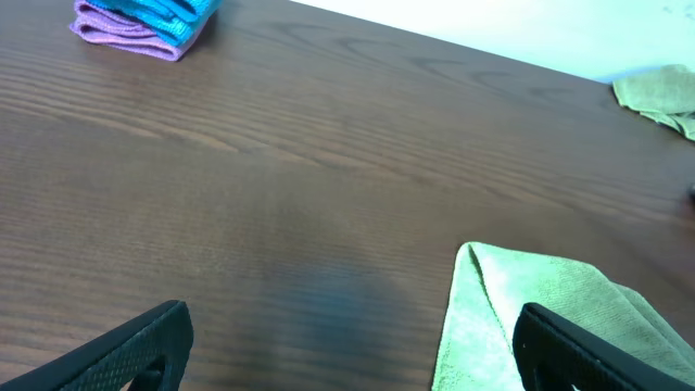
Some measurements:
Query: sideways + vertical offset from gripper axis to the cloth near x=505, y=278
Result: right by 12.2 centimetres; down by 10.7 centimetres
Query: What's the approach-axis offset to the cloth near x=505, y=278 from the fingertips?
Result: 14.9 centimetres
